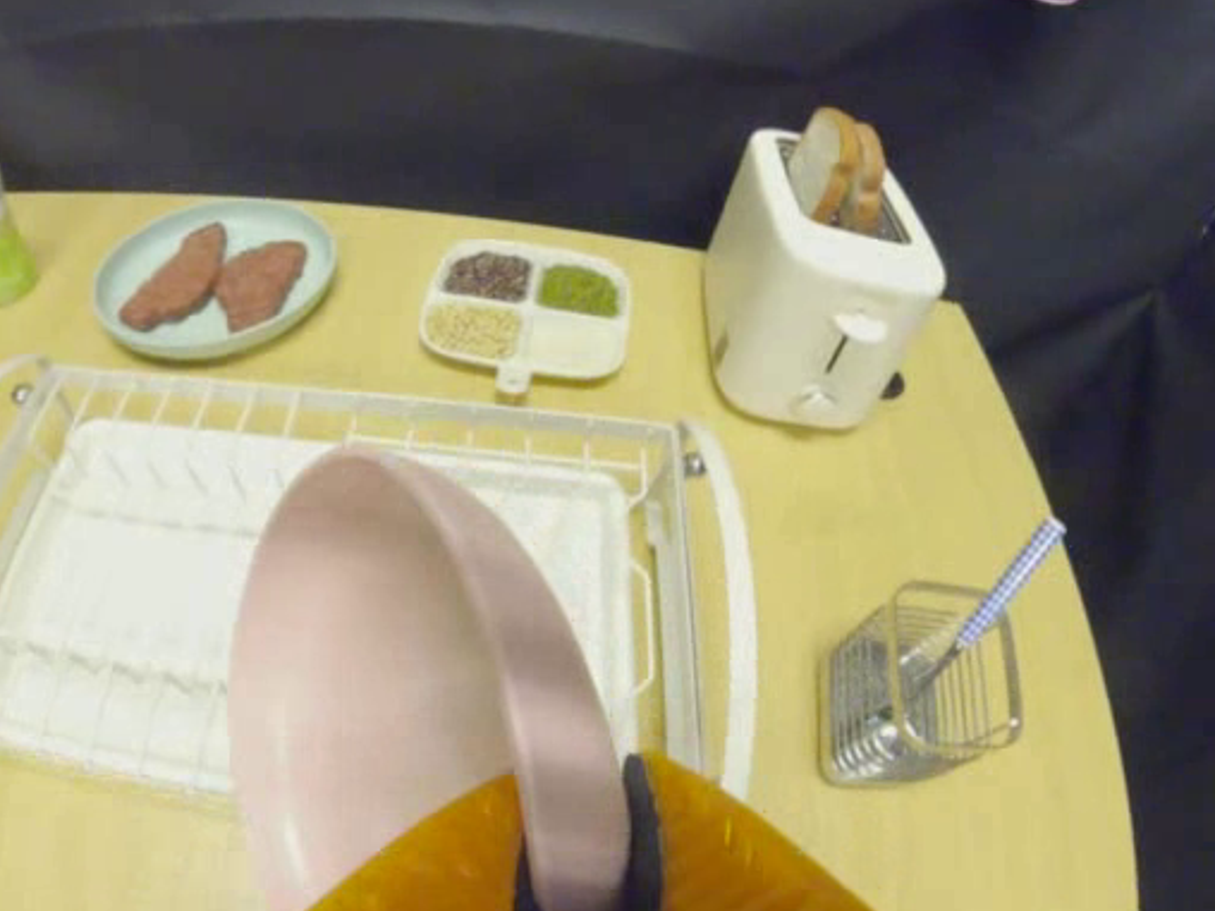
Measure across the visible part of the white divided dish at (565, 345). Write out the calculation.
Physical size: about 17.0 cm
Opposite edges: (427, 293), (630, 327)
Apparent size = sqrt((630 - 427)^2 + (327 - 293)^2) = 206 px
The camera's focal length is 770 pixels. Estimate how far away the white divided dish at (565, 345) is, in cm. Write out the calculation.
Distance = focal length * physical size / apparent size = 770 * 17.0 / 206 = 63.5 cm
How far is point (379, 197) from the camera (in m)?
0.748
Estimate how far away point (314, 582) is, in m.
0.242
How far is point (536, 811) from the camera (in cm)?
10.7
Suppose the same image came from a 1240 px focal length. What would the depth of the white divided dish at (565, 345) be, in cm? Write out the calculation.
Distance = focal length * physical size / apparent size = 1240 * 17.0 / 206 = 102.3 cm
